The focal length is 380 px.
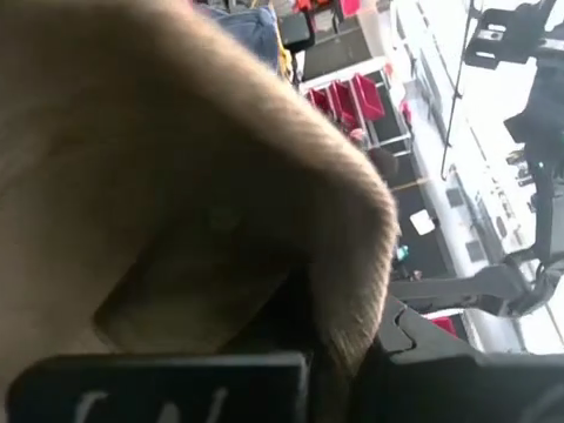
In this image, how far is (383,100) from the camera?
5345 millimetres

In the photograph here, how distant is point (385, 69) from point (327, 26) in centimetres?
250.3

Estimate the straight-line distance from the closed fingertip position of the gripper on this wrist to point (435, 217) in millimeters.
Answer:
5324

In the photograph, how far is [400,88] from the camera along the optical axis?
5342 millimetres

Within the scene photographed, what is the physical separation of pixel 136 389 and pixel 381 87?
581.4 centimetres

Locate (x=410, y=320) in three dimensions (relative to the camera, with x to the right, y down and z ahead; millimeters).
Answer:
(24, 20, 69)

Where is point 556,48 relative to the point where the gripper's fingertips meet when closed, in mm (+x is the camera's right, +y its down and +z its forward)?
(237, -168, 228)

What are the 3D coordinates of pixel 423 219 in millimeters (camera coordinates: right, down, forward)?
(1896, 102, 5041)

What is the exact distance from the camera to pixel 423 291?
606 millimetres

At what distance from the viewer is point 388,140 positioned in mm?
5252

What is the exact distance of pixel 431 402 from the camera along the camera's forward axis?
0.045 m

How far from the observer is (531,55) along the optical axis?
347mm

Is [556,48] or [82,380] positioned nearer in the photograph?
[82,380]

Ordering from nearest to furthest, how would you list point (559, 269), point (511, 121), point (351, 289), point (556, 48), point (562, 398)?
point (562, 398) → point (351, 289) → point (556, 48) → point (511, 121) → point (559, 269)

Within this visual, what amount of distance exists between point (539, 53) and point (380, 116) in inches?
205.19

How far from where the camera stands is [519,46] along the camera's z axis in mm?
348

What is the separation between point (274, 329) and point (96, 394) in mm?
36

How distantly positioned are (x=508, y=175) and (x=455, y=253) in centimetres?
115.9

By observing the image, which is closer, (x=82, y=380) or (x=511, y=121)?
(x=82, y=380)

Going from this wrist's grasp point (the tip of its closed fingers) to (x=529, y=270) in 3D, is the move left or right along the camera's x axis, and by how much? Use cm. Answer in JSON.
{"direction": "right", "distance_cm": 37.7}

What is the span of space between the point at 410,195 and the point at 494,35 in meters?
5.062

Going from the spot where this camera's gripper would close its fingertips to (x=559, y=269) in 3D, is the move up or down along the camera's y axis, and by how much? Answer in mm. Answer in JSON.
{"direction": "down", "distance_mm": 65}

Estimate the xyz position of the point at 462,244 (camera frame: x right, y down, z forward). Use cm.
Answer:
(232.2, 43.0, 482.2)

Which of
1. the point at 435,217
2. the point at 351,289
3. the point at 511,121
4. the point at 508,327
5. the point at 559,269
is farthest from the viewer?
the point at 435,217

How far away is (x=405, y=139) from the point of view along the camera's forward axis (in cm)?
522.2

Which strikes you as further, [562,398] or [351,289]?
[351,289]

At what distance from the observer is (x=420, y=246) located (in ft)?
16.084
